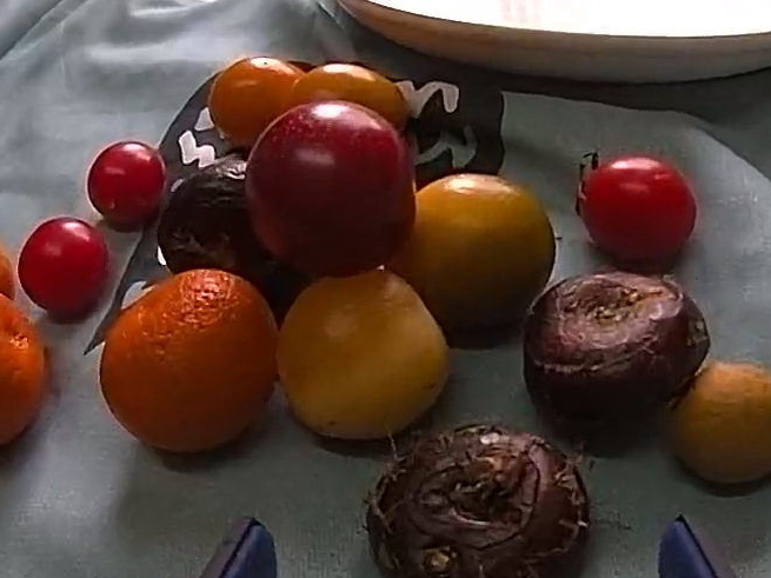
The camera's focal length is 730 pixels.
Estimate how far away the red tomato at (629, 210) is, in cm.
19.6
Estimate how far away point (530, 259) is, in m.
0.17
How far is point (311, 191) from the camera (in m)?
0.15
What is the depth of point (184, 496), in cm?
15.7
